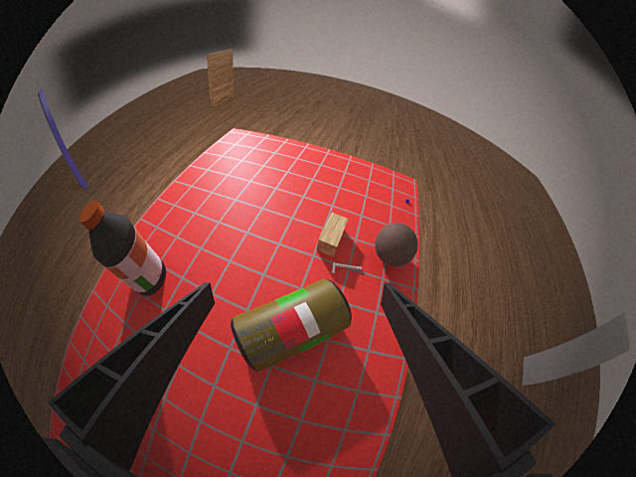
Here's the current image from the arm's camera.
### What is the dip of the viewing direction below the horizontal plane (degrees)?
55 deg

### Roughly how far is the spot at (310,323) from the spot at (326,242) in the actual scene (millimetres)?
129 millimetres

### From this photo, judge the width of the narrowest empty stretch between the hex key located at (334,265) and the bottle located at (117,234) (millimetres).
250 millimetres

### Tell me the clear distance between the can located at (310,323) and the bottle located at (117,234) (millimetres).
136 millimetres

